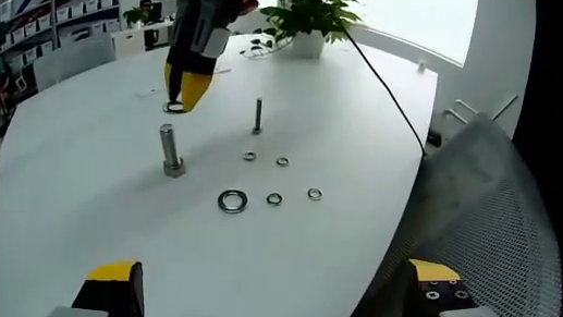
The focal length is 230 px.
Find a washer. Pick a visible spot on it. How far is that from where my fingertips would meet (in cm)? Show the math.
Where the fingertips would meet: pixel (272, 273), depth ≈ 11.6 cm
Washer: pixel (240, 193), depth ≈ 27.2 cm
Forward = object depth − fingertip depth = 27.2 − 11.6 = 15.6 cm
Right of the fingertips ≈ -3.4 cm
Down from the fingertips ≈ -2.5 cm
Distance = √(forward² + right² + down²) = √(15.6² + (-3.4)² + (-2.5)²) = 16.2 cm
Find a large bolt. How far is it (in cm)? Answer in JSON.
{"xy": [174, 168], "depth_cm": 27.9}
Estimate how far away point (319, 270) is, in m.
0.199
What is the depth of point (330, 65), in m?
0.832
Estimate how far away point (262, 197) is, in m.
0.269
